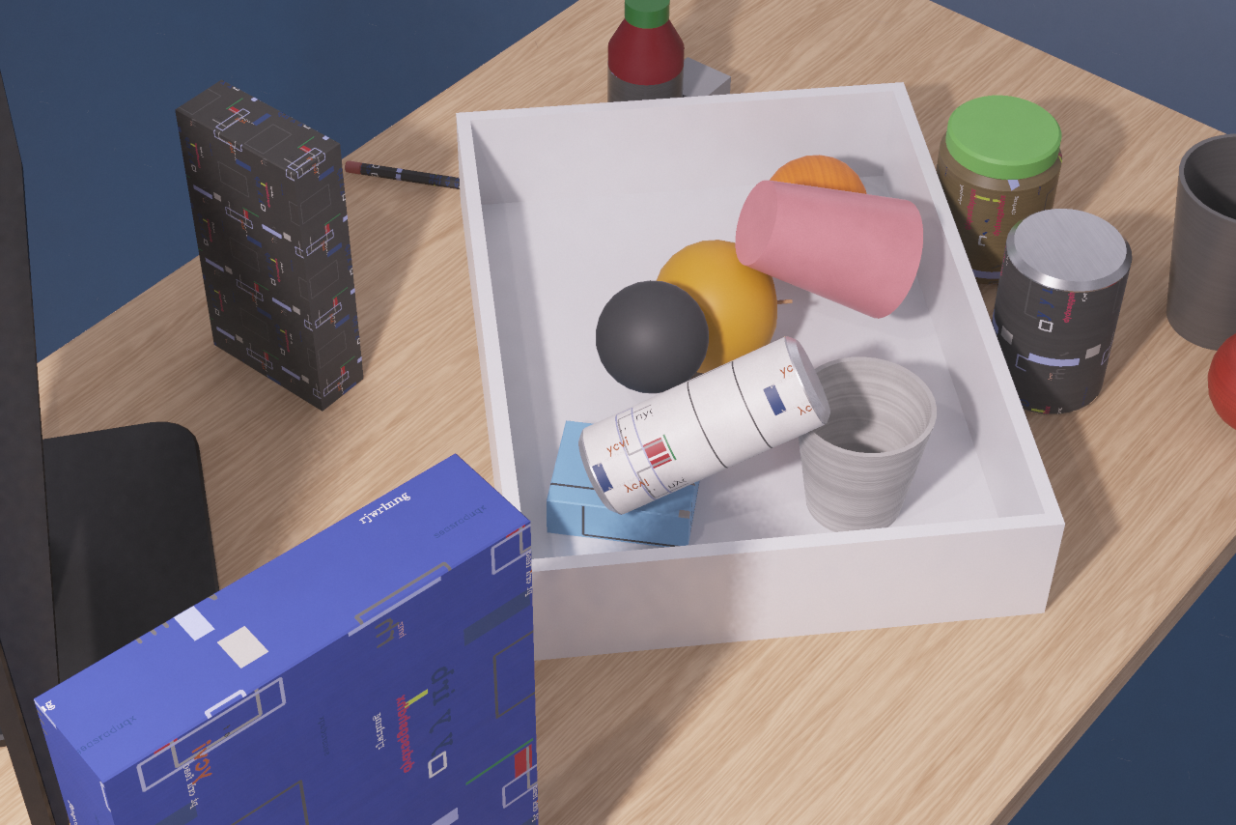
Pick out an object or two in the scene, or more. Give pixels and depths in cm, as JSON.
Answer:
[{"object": "can", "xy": [1059, 306], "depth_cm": 126.8}]

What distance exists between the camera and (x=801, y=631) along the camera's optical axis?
3.965ft

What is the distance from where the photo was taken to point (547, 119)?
56.09 inches

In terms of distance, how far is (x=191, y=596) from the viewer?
1214 millimetres

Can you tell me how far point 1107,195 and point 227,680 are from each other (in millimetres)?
864

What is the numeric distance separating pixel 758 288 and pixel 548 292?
0.539 ft

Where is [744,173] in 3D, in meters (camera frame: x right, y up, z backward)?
(0.087, 0.163, -1.478)

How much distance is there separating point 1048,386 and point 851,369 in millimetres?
140

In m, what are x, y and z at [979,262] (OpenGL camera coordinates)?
(0.234, 0.097, -1.402)

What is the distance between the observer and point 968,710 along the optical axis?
117.6 centimetres

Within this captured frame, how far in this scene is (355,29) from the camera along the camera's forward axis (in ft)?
10.360

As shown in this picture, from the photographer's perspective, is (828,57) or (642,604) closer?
(642,604)

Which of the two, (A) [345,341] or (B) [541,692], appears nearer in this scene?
(B) [541,692]

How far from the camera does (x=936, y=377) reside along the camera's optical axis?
4.445 ft

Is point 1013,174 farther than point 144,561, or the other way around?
point 1013,174

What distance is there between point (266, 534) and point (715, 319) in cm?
29.4

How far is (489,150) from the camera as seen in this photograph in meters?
1.437

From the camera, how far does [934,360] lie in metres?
1.365
